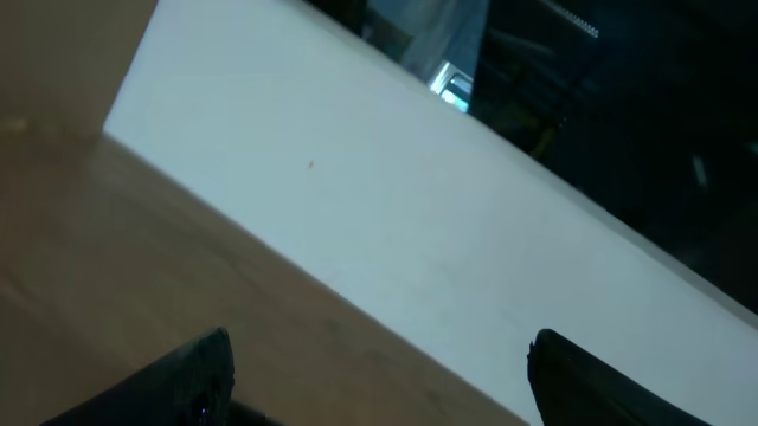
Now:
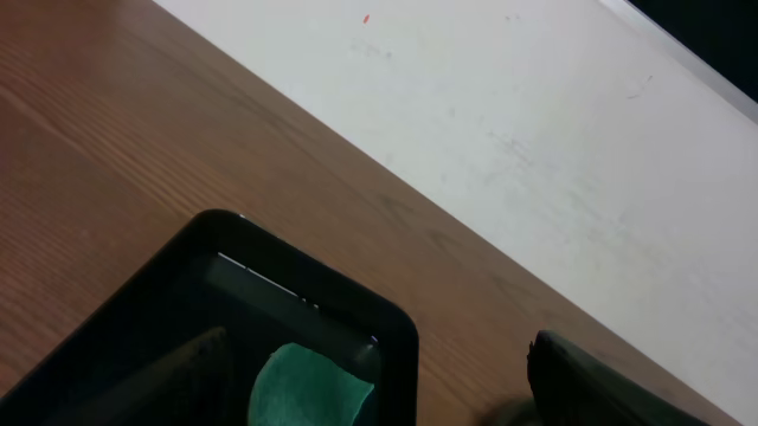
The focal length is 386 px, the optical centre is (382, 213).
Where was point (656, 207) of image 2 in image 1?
[574, 320]
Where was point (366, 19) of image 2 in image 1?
[312, 163]
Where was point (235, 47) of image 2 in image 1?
[197, 183]
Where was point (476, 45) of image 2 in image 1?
[406, 186]
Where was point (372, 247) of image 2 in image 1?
[310, 376]
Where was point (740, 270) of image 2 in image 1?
[656, 375]
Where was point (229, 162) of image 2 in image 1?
[179, 302]
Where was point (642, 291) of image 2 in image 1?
hidden
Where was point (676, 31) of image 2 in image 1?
[565, 176]
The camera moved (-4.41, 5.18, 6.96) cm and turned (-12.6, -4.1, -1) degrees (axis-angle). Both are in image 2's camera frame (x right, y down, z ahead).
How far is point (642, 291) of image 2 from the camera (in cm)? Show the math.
Match in image 1: hidden, so can't triangulate
Depth ≈ 62.5 cm
